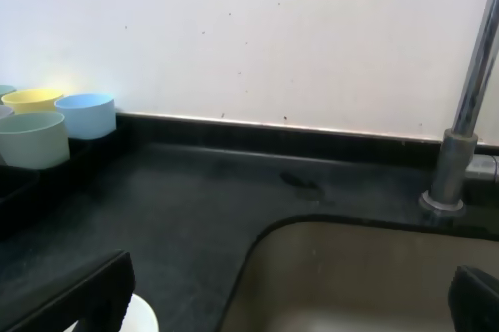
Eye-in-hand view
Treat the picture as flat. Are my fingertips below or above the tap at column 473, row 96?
below

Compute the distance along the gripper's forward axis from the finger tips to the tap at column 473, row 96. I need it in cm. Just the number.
27.5

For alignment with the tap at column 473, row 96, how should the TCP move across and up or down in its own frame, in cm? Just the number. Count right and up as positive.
19.0, -2.9

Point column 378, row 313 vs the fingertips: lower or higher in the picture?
lower

